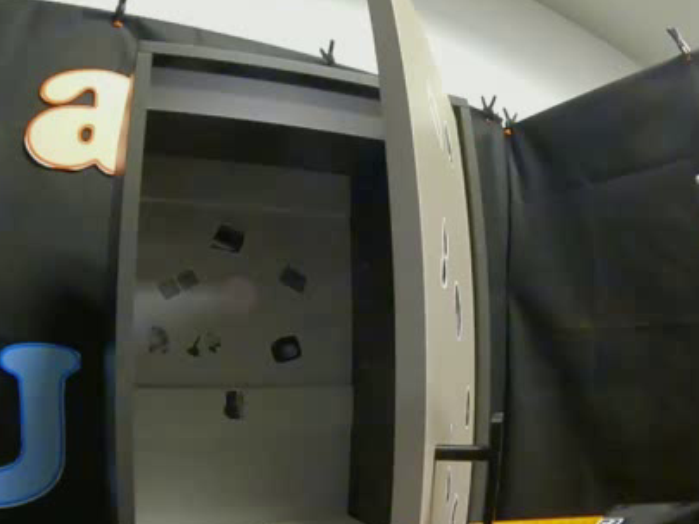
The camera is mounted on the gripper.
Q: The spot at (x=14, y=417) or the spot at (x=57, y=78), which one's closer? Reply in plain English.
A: Depth-wise, of the spot at (x=57, y=78) and the spot at (x=14, y=417), the nearer is the spot at (x=14, y=417).
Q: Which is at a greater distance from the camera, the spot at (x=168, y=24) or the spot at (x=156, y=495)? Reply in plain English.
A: Between the spot at (x=156, y=495) and the spot at (x=168, y=24), the one that lies farther from the camera is the spot at (x=168, y=24).
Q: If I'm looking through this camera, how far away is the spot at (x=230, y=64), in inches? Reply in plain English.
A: From the lens, the spot at (x=230, y=64) is about 22.2 inches away.
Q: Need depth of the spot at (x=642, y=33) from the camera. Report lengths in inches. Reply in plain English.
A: The camera's distance to the spot at (x=642, y=33) comes out to 104.4 inches.
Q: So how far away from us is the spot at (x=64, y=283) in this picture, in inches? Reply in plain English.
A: From the lens, the spot at (x=64, y=283) is about 31.1 inches away.
